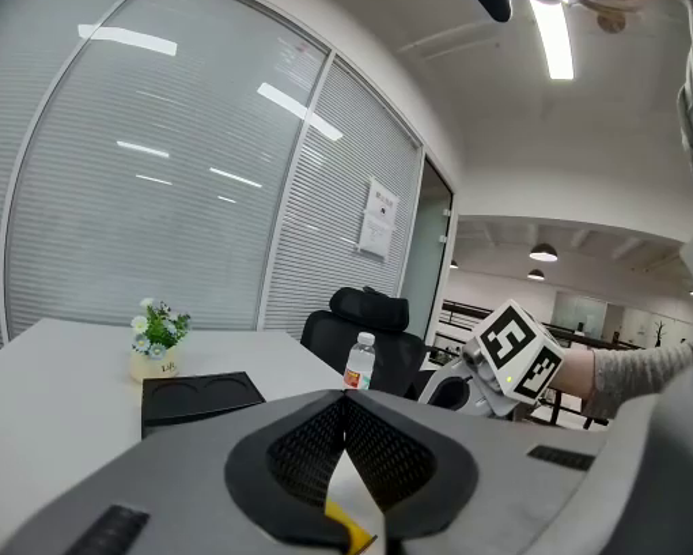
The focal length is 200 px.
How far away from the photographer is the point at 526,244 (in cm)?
390.8

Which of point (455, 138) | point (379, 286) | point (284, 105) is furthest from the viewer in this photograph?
point (455, 138)

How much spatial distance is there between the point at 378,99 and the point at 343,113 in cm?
43.3

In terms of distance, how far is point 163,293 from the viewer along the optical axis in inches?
25.00

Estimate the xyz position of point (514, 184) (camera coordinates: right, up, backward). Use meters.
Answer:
(2.045, 1.152, -1.984)

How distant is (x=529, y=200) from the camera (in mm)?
1860

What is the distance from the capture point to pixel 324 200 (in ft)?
3.582

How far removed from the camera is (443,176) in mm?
2036

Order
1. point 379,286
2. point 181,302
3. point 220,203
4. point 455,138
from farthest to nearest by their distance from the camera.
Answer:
point 455,138 > point 379,286 > point 220,203 > point 181,302

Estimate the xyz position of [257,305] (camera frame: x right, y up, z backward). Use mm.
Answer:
(-418, -130, -911)

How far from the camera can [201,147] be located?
0.647 meters

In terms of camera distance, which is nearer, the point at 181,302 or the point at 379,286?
the point at 181,302

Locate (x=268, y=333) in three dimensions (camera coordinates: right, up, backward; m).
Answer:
(-0.356, -0.257, -0.878)

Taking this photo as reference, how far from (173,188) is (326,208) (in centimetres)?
74.6

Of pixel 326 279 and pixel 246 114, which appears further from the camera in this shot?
pixel 326 279

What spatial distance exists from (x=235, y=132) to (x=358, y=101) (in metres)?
0.888

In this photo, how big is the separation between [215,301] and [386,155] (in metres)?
1.460

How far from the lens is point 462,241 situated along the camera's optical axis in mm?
4936

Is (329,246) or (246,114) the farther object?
(329,246)

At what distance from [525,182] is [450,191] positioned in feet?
3.132

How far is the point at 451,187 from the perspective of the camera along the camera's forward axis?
222.1cm

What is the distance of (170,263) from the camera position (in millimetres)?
645

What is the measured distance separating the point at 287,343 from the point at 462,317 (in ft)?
14.291
